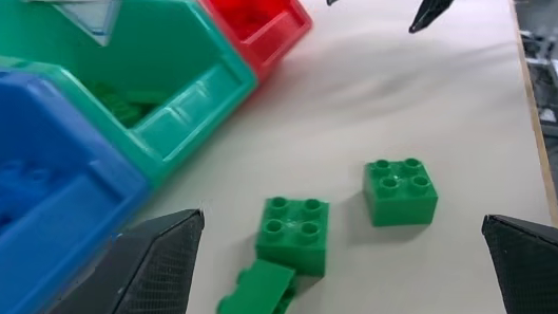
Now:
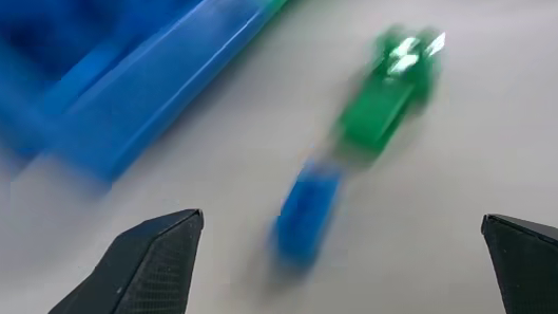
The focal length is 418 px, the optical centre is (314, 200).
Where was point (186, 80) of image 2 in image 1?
[42, 278]
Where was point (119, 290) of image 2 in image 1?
on the gripper
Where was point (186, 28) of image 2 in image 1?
[46, 219]
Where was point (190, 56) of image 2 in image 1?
[49, 249]
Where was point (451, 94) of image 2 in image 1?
[347, 260]
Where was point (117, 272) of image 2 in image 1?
on the gripper
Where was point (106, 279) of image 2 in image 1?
on the gripper
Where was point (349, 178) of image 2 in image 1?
out of view
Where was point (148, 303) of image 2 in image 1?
on the gripper
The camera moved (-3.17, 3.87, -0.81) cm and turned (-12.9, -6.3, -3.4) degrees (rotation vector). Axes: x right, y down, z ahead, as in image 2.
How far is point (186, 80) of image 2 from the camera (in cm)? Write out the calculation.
Same point in image 1: (42, 278)
Lens distortion: small
With the camera's turn undone = (42, 278) rotated by (12.9, 6.3, 3.4) degrees = (105, 167)
Shift in y = 167 - 80 = 87 px
Pixels from centre = 167 - 200 = -33 px
Depth = (focal length × move down - pixels from centre × move ahead) / shift = (418 × 3.87 - (-33) × (-0.81)) / 87 = (1617.66 - 26.73) / 87 = 1590.93 / 87 = 18.3 cm
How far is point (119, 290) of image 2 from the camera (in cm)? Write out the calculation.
Same point in image 1: it moves with the camera, so can't triangulate
Estimated depth ≈ 6.4 cm
